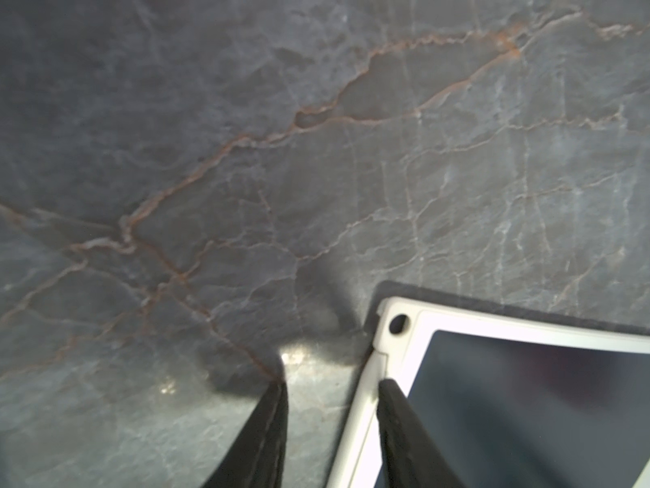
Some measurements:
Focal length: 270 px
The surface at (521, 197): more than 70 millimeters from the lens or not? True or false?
True.
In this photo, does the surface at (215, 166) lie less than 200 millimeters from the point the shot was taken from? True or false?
True.
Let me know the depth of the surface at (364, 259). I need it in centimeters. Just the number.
9.1
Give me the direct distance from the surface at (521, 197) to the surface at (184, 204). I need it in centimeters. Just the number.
11.3
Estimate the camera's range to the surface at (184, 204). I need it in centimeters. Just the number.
7.4
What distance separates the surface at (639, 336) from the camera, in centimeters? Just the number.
13.8
